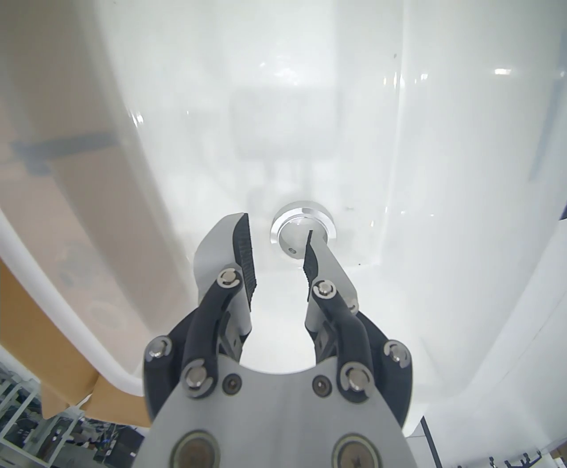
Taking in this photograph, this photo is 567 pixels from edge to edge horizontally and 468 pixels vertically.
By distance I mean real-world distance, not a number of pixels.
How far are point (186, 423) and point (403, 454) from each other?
0.05 metres

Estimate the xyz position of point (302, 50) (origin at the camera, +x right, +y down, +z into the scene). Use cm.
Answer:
(1.5, -10.4, 11.4)

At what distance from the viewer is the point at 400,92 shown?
120 mm

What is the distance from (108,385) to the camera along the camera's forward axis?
11.52 inches

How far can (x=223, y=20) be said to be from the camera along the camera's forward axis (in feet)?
0.36

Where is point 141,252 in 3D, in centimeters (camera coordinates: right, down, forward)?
(-9.4, 1.1, 14.6)

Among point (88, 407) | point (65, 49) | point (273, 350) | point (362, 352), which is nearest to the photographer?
point (362, 352)

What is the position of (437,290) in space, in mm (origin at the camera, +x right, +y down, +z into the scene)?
(94, 31, 119)

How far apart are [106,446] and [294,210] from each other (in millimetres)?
4050

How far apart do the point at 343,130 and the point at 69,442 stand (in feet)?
16.32

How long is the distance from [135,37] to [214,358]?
0.572 ft

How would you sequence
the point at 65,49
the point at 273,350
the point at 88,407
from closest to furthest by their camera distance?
the point at 65,49 < the point at 273,350 < the point at 88,407

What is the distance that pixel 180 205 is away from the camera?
0.17 metres

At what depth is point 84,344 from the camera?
105 mm

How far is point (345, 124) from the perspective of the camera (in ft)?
0.43

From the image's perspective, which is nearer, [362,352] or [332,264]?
[362,352]

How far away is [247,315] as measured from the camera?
89mm

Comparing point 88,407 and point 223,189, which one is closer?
point 223,189

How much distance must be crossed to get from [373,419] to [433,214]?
0.15 metres

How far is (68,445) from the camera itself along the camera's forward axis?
2.58 metres

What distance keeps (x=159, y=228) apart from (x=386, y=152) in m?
0.17

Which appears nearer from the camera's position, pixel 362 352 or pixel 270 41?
pixel 362 352

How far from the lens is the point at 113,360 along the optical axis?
11.8 centimetres
